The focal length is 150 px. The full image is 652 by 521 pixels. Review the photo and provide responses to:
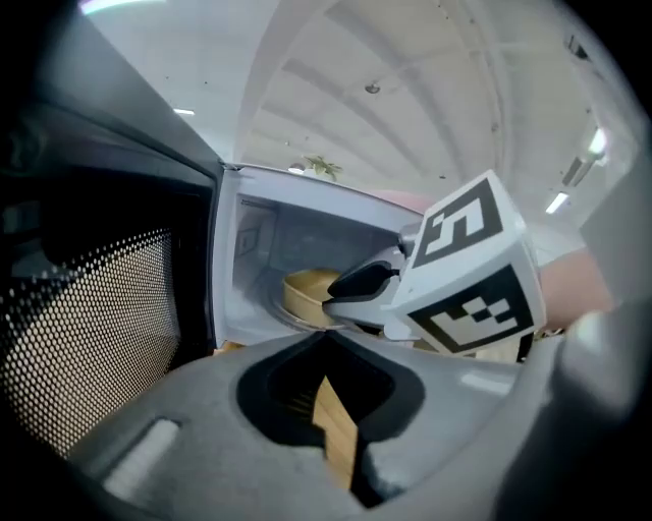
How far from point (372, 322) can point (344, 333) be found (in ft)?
0.111

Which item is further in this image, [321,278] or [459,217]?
[321,278]

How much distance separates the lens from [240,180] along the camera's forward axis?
14.0 centimetres

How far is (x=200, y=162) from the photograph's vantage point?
0.077m

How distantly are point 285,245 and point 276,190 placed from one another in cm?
28.8

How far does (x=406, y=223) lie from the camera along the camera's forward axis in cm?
16.7

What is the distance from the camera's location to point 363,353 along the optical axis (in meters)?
0.069

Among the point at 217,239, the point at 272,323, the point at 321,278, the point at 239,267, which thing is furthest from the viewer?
the point at 321,278

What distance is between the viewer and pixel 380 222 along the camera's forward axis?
0.541ft

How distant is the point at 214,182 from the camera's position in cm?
11.3

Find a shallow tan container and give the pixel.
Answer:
(306, 295)

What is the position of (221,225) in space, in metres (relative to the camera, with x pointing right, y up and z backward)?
(-0.110, 0.033, -0.145)

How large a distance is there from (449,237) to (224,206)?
189 mm

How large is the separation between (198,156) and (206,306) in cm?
15.5

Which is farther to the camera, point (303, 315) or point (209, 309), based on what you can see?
point (303, 315)

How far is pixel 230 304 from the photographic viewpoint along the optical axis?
0.184 metres

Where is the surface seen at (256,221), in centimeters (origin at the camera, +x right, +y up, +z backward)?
(-14.7, 7.6, -31.1)

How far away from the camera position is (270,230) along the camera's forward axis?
0.387 meters
